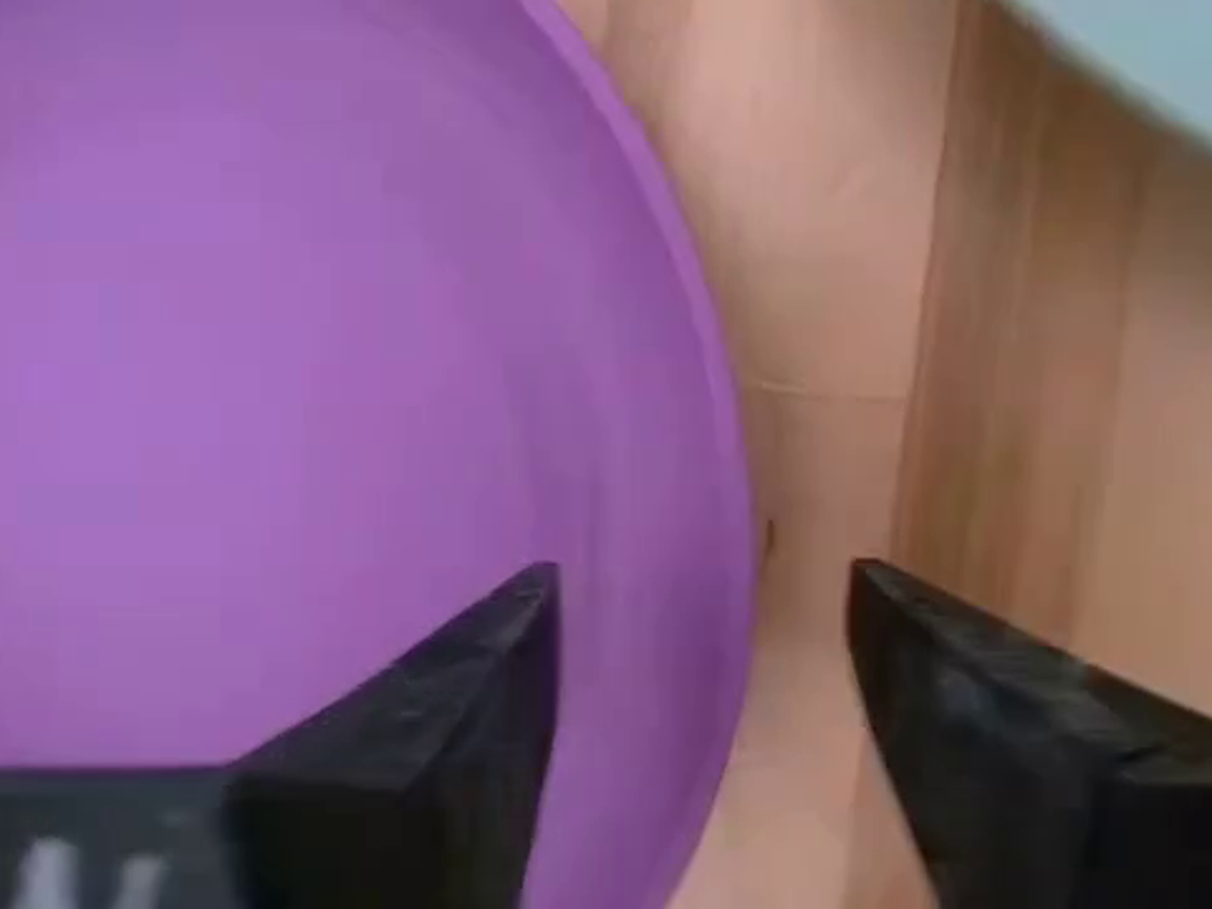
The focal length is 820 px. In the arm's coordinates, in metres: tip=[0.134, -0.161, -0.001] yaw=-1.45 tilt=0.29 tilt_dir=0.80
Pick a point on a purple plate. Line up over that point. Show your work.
Purple plate: at (273, 357)
Where the gripper would land: (707, 601)
Offset right in the image ~ -0.069 m
Offset up in the image ~ 0.034 m
Image right, in the arm's axes = (cos(yaw), sin(yaw)) = (cos(-1.45), sin(-1.45)) = (0.121, -0.993)
Image up, in the arm's axes = (-sin(yaw), cos(yaw)) = (0.993, 0.121)
Move = offset right * image right + offset up * image up = -0.069 * (0.121, -0.993) + 0.034 * (0.993, 0.121) = (0.025, 0.073) m
Target = tip + move = (0.134, -0.161) + (0.025, 0.073) = (0.159, -0.088) m
Distance to move = sqrt(0.025**2 + 0.073**2) = 0.077 m
Lined up before moving (within 0.02 m)? 0.077 >= 0.02, so no
